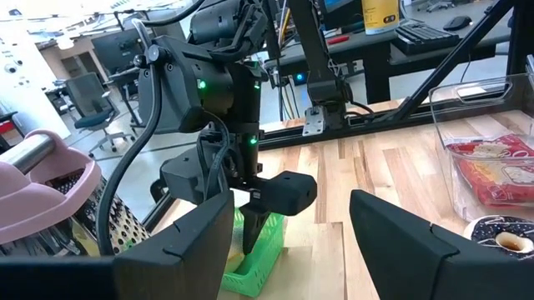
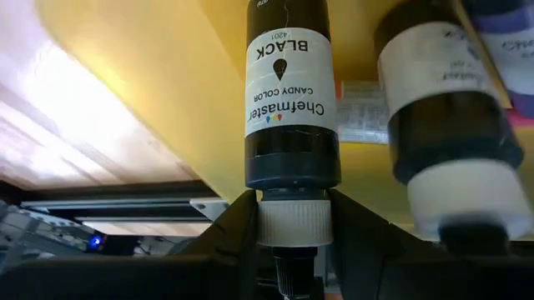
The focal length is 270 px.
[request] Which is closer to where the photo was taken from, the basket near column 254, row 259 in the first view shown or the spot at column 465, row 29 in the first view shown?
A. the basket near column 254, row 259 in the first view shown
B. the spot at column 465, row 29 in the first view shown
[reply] A
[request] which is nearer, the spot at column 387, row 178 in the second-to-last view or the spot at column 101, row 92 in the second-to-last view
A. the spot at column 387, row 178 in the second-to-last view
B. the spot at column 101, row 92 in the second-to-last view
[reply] A
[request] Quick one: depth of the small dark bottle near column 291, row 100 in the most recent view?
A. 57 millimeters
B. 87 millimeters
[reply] B
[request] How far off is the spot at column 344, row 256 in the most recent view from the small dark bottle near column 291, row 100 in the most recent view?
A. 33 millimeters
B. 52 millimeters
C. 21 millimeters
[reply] B
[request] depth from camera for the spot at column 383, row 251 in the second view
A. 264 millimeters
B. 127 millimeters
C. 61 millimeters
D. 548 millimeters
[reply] C
